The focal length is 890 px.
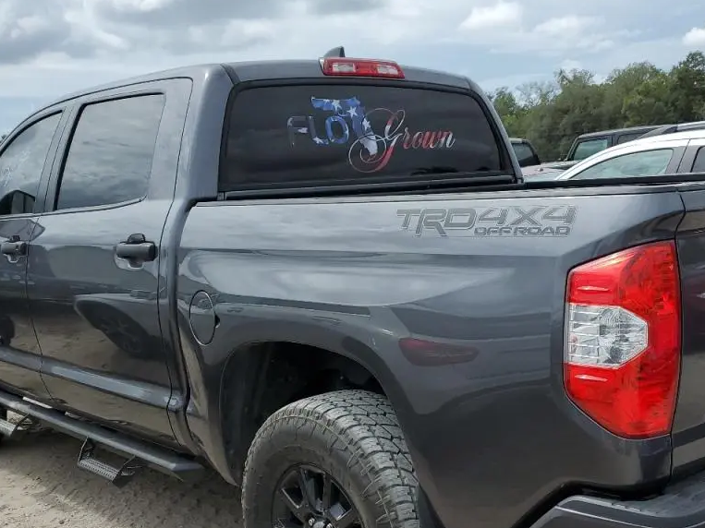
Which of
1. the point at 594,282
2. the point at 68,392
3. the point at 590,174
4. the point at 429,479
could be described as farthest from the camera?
the point at 590,174

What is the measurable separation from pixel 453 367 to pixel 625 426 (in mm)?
457

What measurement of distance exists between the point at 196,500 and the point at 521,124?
220 ft

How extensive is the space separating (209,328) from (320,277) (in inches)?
22.2

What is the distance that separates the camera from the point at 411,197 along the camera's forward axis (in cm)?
253

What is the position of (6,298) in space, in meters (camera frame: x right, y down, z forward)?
(-1.65, 0.17, 4.29)

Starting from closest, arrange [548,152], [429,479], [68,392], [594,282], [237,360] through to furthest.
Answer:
[594,282] < [429,479] < [237,360] < [68,392] < [548,152]

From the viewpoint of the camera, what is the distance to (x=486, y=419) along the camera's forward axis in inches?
84.9

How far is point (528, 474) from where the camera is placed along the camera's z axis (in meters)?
2.11

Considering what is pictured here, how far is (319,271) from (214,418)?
2.53ft

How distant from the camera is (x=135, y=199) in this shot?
11.4 ft

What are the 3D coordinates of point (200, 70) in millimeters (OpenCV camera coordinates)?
(-578, -734, 3441)

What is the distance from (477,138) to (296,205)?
165cm

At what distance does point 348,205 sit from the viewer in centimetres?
263

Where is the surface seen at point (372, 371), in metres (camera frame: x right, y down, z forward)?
(0.06, 0.30, 2.45)

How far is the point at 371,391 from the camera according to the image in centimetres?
282

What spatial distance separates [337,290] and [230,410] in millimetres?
777

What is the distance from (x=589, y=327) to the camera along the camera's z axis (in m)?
1.97

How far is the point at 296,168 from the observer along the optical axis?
11.5 ft

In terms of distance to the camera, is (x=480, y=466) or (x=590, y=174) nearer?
(x=480, y=466)

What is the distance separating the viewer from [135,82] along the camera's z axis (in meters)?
3.75

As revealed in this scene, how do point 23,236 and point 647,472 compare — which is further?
point 23,236
